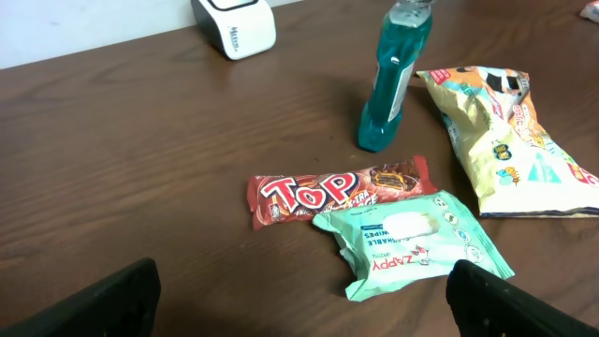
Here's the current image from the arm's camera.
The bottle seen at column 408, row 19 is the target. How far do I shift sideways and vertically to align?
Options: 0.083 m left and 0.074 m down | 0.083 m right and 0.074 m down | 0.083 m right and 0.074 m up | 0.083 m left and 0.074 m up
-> 0.083 m right and 0.074 m up
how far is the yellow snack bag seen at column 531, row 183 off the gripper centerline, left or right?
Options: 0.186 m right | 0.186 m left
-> 0.186 m right
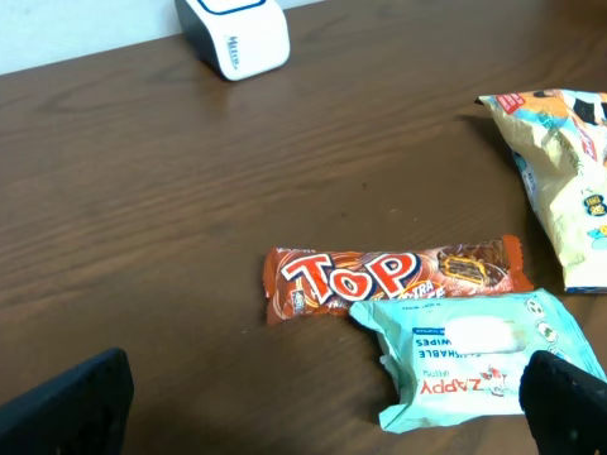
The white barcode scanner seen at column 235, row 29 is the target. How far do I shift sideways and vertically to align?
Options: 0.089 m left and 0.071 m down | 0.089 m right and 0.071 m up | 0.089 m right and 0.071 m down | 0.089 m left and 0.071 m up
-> 0.089 m left and 0.071 m up
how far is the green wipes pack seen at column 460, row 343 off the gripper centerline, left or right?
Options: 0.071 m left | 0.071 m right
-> 0.071 m right
